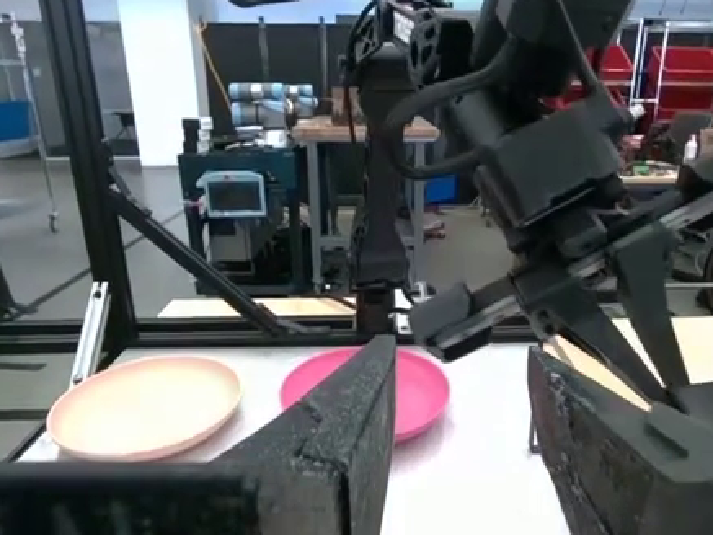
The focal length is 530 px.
The point at (219, 278) and the point at (475, 234): which of them is farther from the lens?
the point at (475, 234)
Quick one: depth of the point at (118, 15)?
around 4.76 m
Tell me the distance from the viewpoint to the point at (80, 66).
around 0.64 m
In terms of distance to the camera, which is greater: the point at (493, 35) or the point at (44, 375)?
the point at (44, 375)
Tell me how far into the scene the point at (225, 204) sits, measured from the camera.
around 2.64 m
